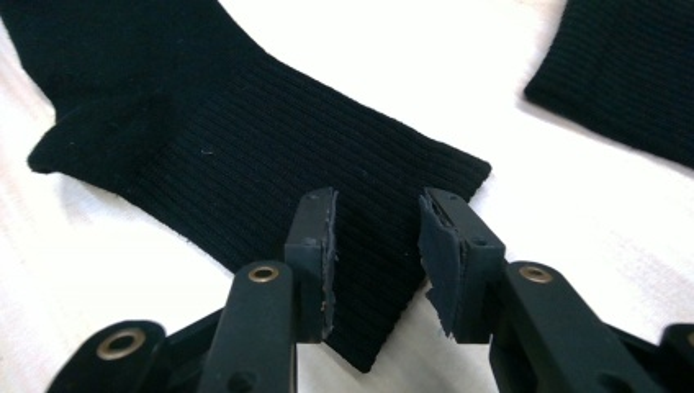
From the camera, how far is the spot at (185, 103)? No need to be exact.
13 cm
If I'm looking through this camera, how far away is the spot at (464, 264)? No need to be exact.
7 cm
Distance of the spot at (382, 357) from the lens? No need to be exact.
10 cm
